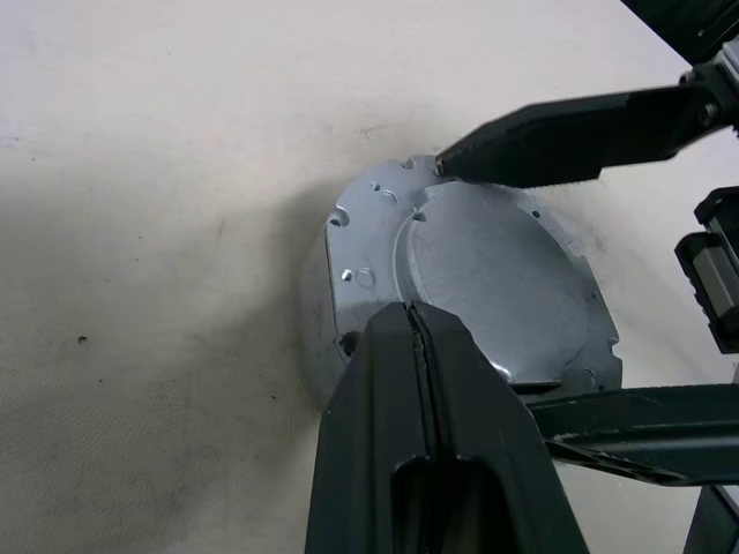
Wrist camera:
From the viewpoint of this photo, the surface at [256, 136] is 0.156 m away.
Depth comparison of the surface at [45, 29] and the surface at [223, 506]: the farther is the surface at [45, 29].
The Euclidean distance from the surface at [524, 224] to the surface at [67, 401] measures 0.128 m.
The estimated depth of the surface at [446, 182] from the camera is 0.137 m.
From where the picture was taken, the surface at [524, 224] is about 0.140 m away.
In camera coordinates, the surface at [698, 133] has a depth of 0.129 m.
